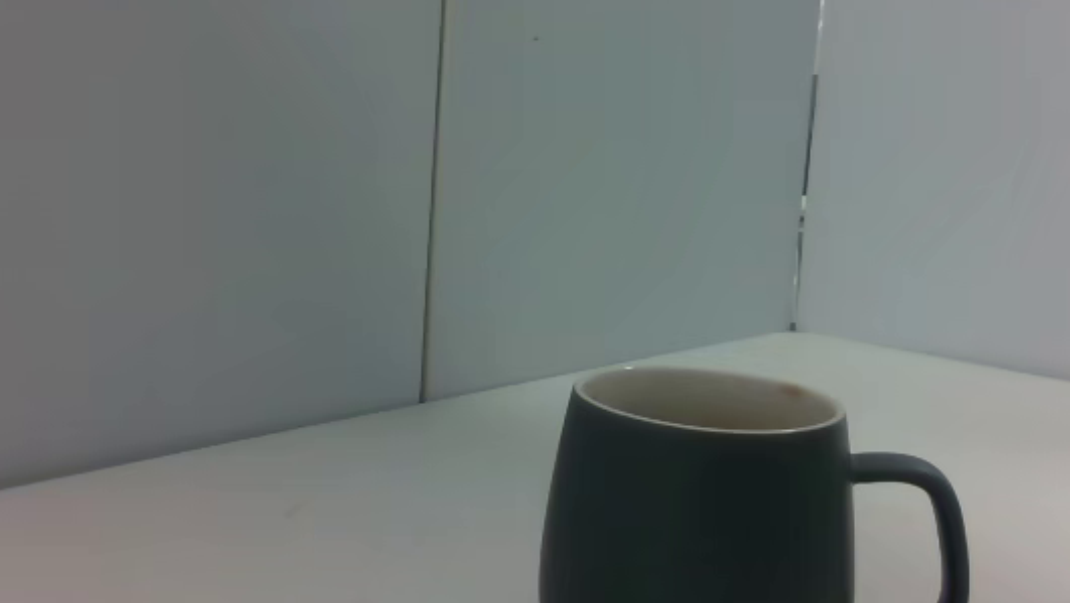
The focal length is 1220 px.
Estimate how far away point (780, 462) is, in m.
0.331
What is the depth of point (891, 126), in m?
0.895
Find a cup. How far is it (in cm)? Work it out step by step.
Location: (698, 567)
Endpoints: (543, 543), (964, 543)
Span in pixels = 964 - 543 = 421 px
Physical span ≈ 12.1 cm
Depth = focal length × physical span / span in pixels = 1220 × 12.1 / 421 = 35.1 cm
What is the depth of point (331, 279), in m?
0.617
